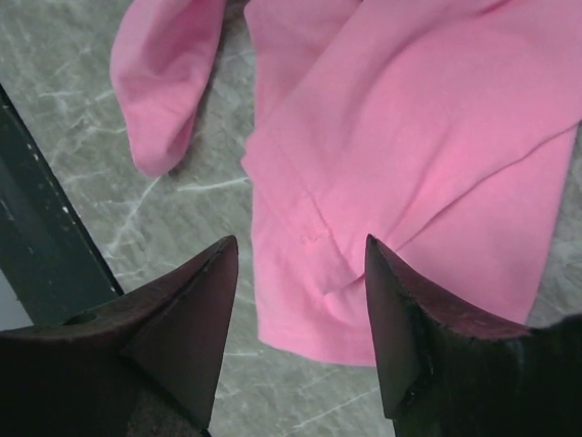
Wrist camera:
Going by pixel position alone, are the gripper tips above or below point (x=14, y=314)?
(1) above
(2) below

1

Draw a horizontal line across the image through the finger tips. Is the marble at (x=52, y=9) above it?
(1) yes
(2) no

1

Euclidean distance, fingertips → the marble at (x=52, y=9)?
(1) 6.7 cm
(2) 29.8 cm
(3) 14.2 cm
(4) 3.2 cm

2

